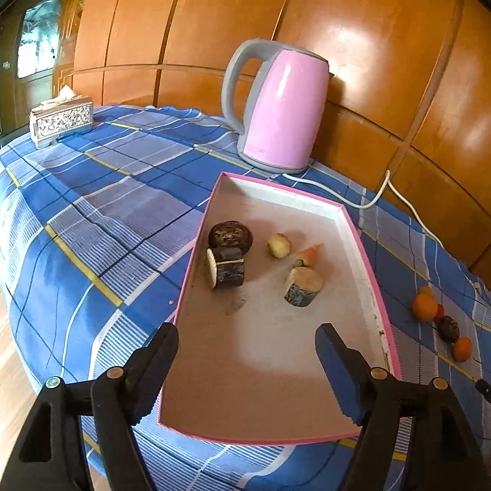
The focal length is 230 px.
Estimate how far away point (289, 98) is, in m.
0.301
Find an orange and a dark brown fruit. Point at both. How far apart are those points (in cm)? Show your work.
Orange: at (425, 307), depth: about 23.4 cm
Dark brown fruit: at (227, 234), depth: about 22.0 cm
Gap across the image: about 26.7 cm
Depth gap = 23.4 - 22.0 = 1.4 cm
Total distance = sqrt(gap across the image^2 + depth gap^2) = sqrt(26.7^2 + 1.4^2) = 26.7 cm
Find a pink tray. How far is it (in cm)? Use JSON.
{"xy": [246, 379], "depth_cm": 15.5}
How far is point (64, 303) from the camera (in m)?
0.165
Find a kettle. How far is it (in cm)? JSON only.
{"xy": [286, 99], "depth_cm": 30.3}
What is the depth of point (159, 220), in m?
0.248
